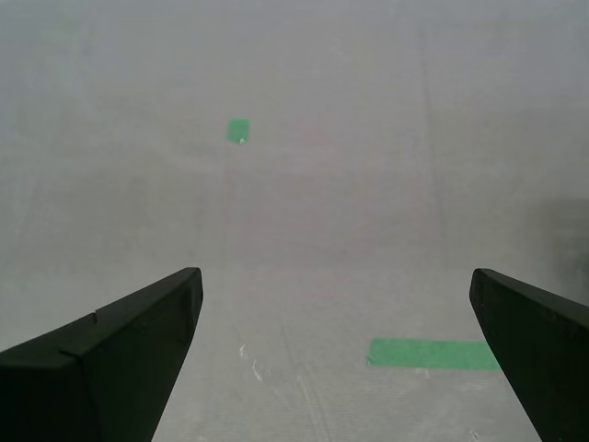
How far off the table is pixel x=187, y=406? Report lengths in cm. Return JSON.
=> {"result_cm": 0.0}
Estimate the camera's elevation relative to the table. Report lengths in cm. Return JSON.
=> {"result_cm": 26.9}
